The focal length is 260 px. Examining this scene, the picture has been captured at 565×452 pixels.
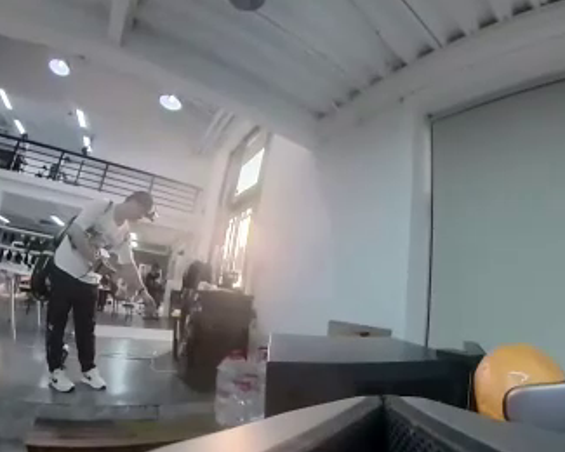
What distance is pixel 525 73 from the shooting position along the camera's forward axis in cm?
119.5

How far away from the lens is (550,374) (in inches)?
3.55

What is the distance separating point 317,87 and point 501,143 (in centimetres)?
172.6

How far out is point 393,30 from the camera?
164.3cm

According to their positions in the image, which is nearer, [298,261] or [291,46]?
[291,46]

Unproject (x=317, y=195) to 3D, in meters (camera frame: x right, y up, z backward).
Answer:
(0.335, 0.307, -2.661)

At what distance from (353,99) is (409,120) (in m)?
0.759

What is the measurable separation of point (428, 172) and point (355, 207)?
0.643 metres

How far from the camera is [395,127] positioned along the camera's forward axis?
1955 mm

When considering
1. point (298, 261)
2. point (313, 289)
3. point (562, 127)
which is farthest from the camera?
point (298, 261)

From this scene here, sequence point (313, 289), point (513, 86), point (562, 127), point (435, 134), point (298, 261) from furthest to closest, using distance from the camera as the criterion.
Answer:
point (298, 261) → point (313, 289) → point (435, 134) → point (513, 86) → point (562, 127)

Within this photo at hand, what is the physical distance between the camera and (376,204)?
1.890m

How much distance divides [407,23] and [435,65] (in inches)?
14.67

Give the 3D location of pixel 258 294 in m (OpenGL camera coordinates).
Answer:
(-0.323, -0.838, -3.314)

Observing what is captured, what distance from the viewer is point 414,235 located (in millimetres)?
1566

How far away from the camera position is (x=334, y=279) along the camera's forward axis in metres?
2.089

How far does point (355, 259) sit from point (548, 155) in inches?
59.79

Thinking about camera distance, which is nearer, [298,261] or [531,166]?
[531,166]

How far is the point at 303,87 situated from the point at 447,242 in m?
1.963

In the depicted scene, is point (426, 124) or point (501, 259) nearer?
point (501, 259)

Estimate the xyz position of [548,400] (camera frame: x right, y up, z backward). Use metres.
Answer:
(0.122, -0.085, -0.065)

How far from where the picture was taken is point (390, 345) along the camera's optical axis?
1.917 feet

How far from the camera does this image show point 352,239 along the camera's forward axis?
202.5cm
